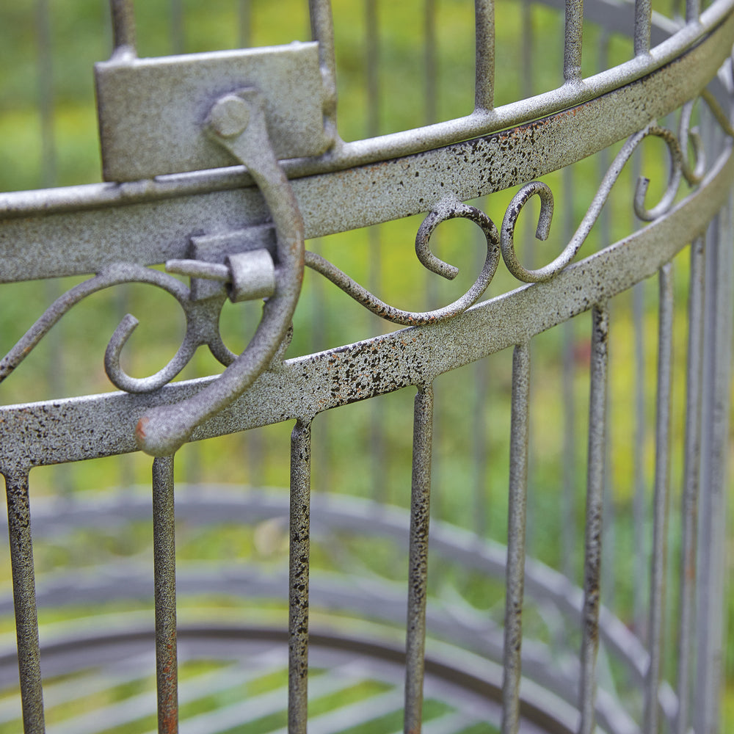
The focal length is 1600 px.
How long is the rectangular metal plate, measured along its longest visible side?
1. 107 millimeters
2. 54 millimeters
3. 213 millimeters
2. 54 millimeters
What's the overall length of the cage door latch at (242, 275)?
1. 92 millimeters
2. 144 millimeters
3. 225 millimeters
1. 92 millimeters
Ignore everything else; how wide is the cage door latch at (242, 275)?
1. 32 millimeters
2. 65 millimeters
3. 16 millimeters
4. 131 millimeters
1. 32 millimeters
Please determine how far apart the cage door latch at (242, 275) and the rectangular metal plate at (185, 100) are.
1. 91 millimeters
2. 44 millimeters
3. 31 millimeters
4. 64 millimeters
2. 44 millimeters
